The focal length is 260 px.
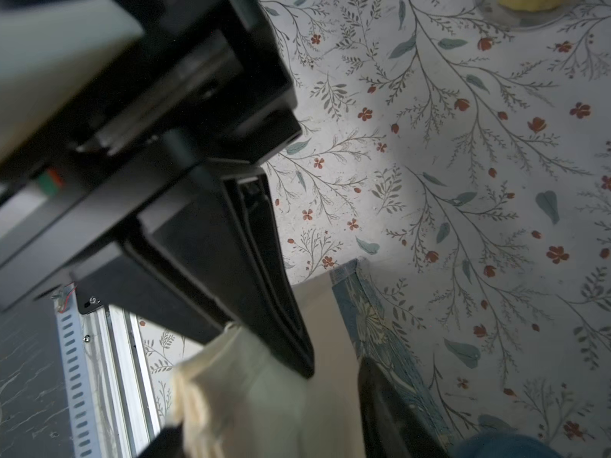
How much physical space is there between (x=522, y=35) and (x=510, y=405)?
35.9 cm

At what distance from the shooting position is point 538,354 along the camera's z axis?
0.247 m

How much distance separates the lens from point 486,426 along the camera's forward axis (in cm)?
24.6

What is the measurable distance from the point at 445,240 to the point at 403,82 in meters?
0.182

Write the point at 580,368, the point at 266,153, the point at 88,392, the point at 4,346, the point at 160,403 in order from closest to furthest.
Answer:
the point at 266,153, the point at 580,368, the point at 160,403, the point at 88,392, the point at 4,346

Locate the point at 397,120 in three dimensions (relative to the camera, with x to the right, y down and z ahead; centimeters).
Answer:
(10.8, -12.0, 30.7)

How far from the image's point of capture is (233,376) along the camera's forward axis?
0.207 ft

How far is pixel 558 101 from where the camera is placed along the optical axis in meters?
0.276

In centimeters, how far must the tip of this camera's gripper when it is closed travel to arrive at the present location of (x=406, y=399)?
22.4

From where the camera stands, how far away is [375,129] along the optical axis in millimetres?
311

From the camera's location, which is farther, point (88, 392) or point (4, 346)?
point (4, 346)

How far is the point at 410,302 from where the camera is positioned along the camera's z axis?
0.274 meters

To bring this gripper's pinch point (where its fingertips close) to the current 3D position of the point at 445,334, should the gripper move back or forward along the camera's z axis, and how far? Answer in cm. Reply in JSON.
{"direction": "forward", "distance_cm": 16.8}

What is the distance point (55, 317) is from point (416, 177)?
522mm

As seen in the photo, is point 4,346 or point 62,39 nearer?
point 62,39

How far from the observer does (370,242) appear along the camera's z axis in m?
0.292

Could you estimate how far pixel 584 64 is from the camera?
0.906ft

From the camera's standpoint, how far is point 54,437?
0.331m

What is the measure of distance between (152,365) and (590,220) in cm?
50.0

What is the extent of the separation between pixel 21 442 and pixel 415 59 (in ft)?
2.292

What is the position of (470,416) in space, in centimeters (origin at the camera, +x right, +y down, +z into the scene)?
(15.5, 16.4, 25.0)

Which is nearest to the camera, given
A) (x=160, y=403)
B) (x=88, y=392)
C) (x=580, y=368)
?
(x=580, y=368)

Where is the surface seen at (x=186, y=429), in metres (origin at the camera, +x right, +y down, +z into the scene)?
(-0.027, 0.042, 0.057)

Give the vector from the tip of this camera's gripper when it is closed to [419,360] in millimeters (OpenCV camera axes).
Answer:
(117, 74, 169)

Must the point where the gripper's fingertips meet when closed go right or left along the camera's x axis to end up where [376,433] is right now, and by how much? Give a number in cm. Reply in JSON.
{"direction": "right", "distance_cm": 2.4}

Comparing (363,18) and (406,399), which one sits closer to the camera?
(406,399)

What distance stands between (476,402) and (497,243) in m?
0.143
